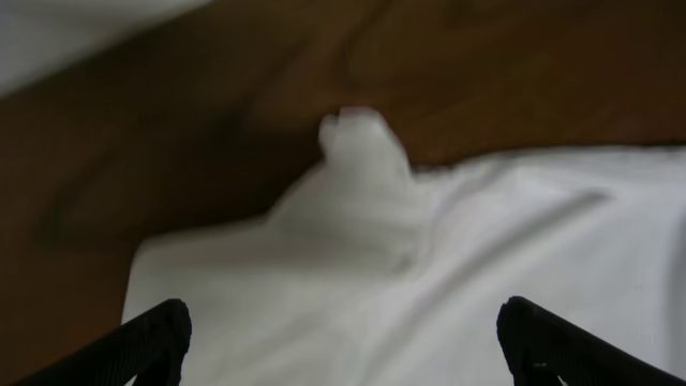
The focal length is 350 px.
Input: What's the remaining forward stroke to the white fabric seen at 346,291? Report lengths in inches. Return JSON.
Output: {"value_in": 3.5}
